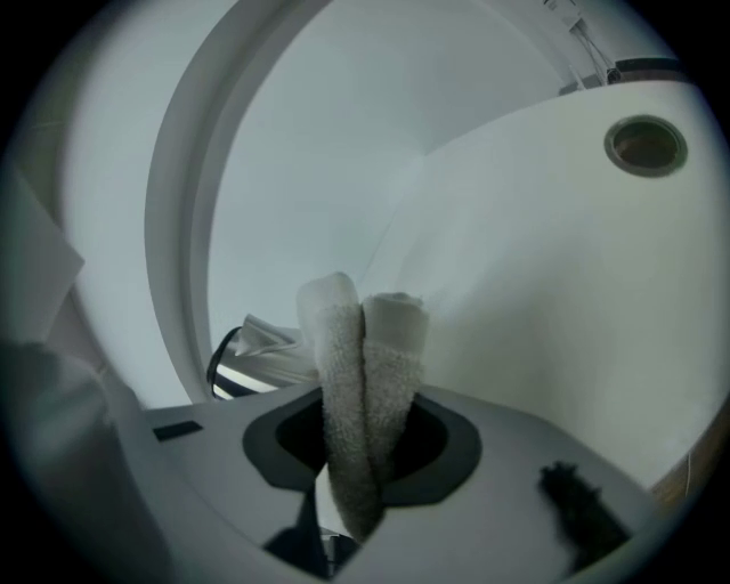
The cloth located at <394, 343> lies at roughly 7.8 cm from the camera.
The distance between the lens and the spot at <456, 163> is 23.8 cm.
The image puts the spot at <323, 325> at a depth of 8.5 cm.
The camera depth at the spot at <233, 217> is 43.4 cm.
From the lens, the spot at <236, 210> is about 42.7 cm away.
